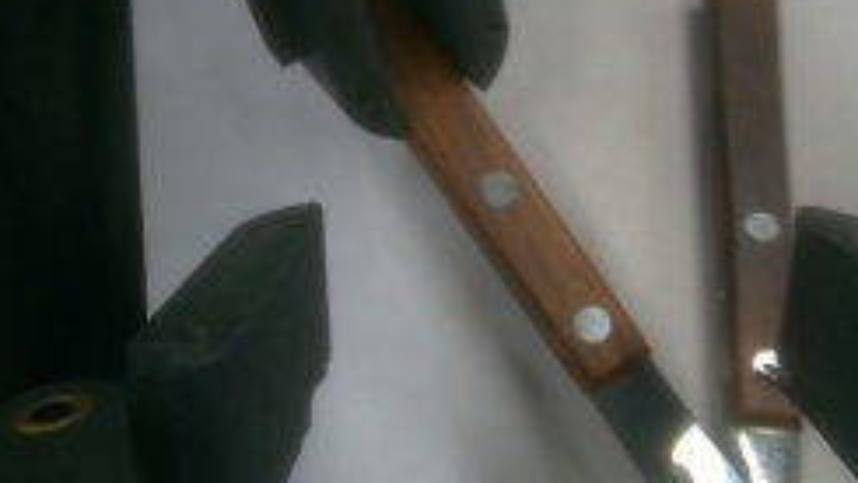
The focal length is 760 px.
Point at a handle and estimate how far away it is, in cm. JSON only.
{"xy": [478, 173], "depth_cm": 13.4}
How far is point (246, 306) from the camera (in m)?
0.073
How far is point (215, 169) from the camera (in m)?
0.159
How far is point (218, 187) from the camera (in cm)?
15.8
